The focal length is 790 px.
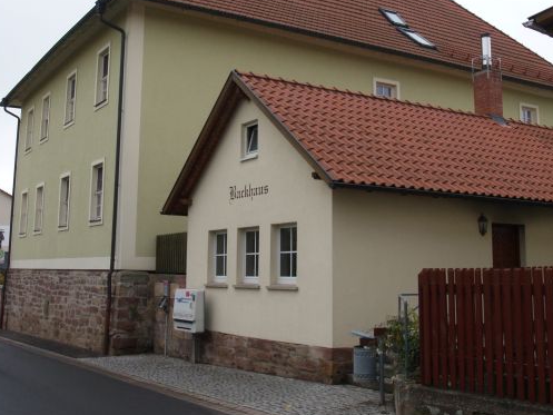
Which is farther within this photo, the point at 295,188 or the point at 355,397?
the point at 295,188

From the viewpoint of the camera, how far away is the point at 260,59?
20.6 metres

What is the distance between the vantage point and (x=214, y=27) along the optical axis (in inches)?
779

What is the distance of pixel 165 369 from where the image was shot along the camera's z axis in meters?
14.8

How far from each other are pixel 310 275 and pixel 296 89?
4.05 m

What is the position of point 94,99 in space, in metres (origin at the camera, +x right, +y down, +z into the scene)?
(-4.87, -2.88, 20.68)

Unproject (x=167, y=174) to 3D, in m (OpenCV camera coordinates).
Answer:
(-2.62, -0.80, 18.78)

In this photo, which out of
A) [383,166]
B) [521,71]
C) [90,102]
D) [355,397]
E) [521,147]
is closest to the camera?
[355,397]

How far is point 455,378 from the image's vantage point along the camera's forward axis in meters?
8.17

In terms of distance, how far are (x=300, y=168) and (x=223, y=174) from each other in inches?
106

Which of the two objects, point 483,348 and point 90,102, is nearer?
point 483,348

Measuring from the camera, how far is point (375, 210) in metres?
12.8

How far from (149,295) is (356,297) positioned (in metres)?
7.13

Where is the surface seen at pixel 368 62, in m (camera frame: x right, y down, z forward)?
(2.65, -4.16, 22.56)

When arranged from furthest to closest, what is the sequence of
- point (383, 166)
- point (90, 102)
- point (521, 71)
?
1. point (521, 71)
2. point (90, 102)
3. point (383, 166)

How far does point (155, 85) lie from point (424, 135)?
7001 millimetres

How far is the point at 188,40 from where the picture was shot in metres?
19.4

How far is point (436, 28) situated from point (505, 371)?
20.2 meters

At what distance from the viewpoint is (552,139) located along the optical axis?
58.4 ft

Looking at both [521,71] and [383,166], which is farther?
[521,71]

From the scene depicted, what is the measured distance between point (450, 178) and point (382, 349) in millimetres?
4451

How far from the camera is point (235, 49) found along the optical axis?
20.1 metres

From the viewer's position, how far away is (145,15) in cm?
1863
